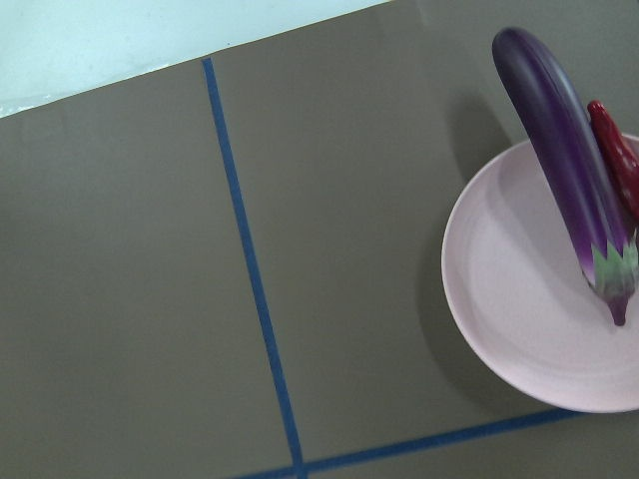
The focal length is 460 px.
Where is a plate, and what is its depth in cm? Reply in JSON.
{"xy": [526, 309], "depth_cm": 38.6}
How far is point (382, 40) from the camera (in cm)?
43.6
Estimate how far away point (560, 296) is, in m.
0.385
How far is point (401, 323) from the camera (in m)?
0.405
